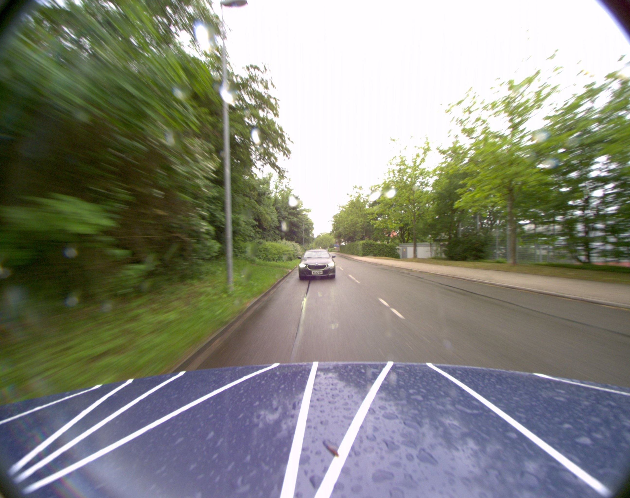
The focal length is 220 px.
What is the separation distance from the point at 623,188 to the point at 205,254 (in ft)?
57.8

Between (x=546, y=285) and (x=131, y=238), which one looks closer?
(x=131, y=238)

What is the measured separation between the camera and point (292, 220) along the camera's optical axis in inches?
1456

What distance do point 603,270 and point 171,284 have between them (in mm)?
18414

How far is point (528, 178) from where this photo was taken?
996cm

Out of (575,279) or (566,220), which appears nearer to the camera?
(575,279)

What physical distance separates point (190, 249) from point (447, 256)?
19.7 m

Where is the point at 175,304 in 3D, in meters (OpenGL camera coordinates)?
(-3.71, -1.41, -5.84)

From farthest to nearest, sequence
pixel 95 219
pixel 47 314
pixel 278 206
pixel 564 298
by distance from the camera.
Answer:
pixel 278 206
pixel 564 298
pixel 47 314
pixel 95 219

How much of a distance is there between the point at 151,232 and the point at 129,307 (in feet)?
6.15

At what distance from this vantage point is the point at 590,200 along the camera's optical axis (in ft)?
35.3

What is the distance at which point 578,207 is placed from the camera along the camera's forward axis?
1222 centimetres

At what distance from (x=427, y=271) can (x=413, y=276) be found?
2087 mm

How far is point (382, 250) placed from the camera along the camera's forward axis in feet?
117

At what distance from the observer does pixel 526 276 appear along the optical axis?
10229 mm

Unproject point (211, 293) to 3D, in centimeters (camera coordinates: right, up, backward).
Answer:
(-333, -133, -701)

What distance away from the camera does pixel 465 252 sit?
18.1m

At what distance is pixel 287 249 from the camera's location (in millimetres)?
22003

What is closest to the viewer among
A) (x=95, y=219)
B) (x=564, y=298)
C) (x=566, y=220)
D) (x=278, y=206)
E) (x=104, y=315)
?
(x=95, y=219)

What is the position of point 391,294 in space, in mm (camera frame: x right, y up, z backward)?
(2602, -1471, -7631)

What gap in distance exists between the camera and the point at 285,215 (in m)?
37.6

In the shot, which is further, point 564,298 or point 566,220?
point 566,220

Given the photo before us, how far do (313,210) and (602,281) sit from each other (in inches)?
2675
